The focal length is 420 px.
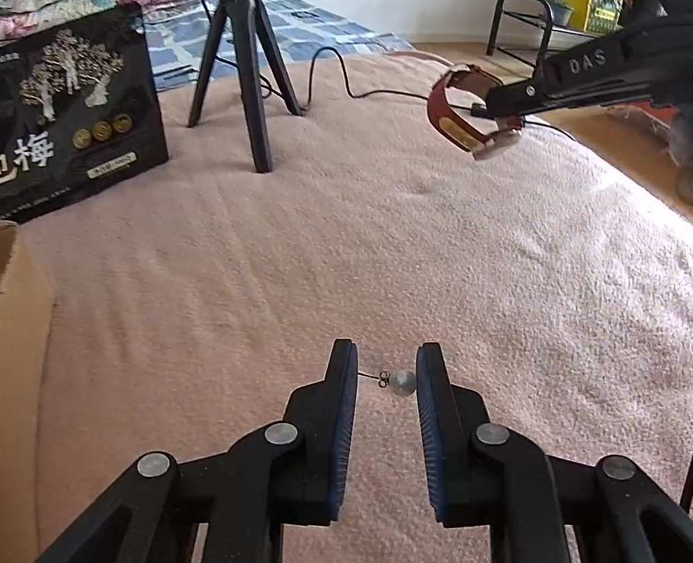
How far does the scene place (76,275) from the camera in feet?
0.837

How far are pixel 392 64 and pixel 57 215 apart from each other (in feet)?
1.605

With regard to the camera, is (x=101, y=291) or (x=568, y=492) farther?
(x=101, y=291)

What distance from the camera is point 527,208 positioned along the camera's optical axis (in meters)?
0.331

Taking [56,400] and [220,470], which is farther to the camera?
[56,400]

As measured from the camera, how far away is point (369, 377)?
219 millimetres

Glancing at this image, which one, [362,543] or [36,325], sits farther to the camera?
[36,325]

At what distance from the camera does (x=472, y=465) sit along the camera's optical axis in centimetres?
7.2

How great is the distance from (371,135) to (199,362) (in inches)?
11.28

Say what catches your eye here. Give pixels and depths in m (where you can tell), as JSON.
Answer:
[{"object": "pink blanket", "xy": [449, 262], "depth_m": 0.282}, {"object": "cardboard box", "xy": [19, 336]}, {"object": "pearl earring", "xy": [400, 381], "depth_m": 0.219}]

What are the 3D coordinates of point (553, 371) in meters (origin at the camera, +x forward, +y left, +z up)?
(0.224, -0.123, -0.056)

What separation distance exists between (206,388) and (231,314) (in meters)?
0.051

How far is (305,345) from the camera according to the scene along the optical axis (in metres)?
0.232

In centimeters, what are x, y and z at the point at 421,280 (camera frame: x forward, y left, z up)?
(26.9, -4.8, 0.1)

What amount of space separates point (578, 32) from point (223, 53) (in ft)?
6.034

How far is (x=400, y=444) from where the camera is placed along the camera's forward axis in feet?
0.637

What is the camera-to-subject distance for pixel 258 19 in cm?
32.2

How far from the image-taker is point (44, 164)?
280 millimetres
